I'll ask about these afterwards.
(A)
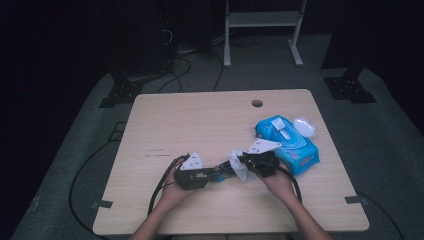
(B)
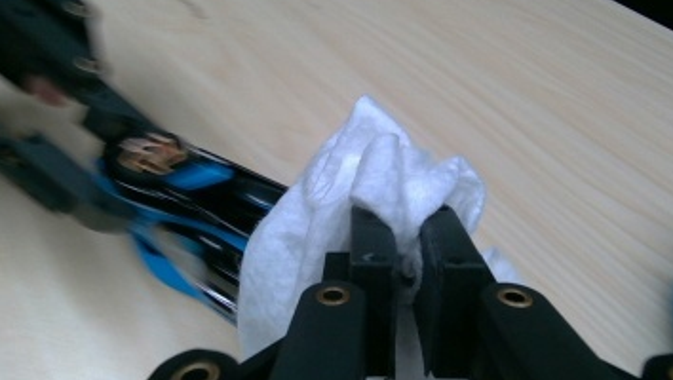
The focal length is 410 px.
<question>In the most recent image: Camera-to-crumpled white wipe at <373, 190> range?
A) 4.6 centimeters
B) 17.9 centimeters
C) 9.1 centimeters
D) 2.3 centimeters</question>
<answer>C</answer>
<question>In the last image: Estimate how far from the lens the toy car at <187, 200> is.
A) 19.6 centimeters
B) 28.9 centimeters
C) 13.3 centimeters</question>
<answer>C</answer>
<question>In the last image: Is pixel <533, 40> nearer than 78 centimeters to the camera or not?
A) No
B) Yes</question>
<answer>B</answer>
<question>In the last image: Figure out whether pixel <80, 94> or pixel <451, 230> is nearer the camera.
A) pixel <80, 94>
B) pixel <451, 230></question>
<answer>B</answer>
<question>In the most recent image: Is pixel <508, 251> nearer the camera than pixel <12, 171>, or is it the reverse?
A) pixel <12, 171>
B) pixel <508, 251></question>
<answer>A</answer>
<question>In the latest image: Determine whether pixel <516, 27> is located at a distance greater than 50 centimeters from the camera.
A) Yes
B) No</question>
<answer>B</answer>
